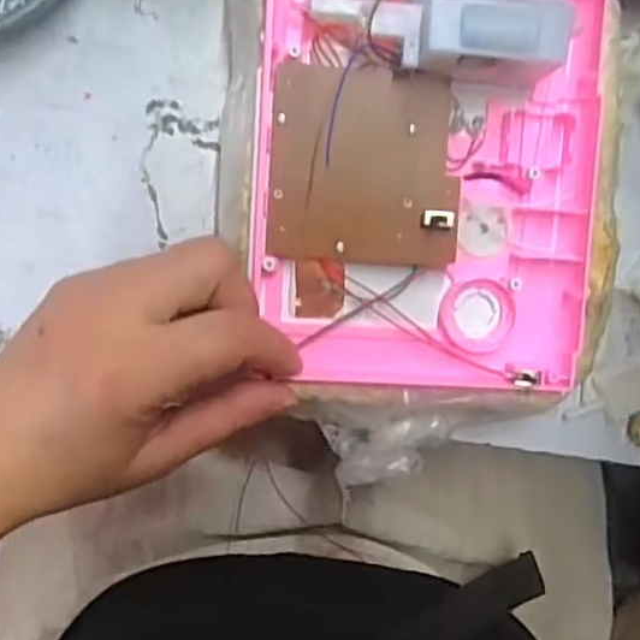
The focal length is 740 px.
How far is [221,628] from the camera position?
0.432 m

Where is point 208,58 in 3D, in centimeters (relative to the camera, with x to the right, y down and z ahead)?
(-4.7, -11.2, 32.0)

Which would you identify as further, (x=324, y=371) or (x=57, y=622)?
(x=57, y=622)

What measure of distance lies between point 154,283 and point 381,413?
109 mm

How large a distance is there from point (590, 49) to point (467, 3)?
0.208 feet

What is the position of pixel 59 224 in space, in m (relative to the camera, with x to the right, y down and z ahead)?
(-0.111, -0.041, 0.325)

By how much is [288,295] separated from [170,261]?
59 mm

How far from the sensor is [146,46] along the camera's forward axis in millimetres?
319

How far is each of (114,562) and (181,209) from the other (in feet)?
0.684

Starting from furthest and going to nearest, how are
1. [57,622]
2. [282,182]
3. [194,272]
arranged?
[57,622]
[282,182]
[194,272]

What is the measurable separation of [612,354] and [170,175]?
21.7 cm

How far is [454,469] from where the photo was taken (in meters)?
0.432

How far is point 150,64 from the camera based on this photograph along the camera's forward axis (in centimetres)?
32.0

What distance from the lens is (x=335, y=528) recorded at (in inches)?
16.94

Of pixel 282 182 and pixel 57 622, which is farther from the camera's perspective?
pixel 57 622

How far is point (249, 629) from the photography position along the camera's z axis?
0.435 meters

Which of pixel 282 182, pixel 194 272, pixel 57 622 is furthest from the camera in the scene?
pixel 57 622

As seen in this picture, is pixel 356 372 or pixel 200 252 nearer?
pixel 200 252

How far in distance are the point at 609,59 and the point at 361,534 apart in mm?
279

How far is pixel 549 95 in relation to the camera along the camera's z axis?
294mm

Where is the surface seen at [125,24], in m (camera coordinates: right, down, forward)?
(-0.081, -0.124, 0.317)

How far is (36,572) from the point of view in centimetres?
43.1

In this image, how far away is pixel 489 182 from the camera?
30.1cm
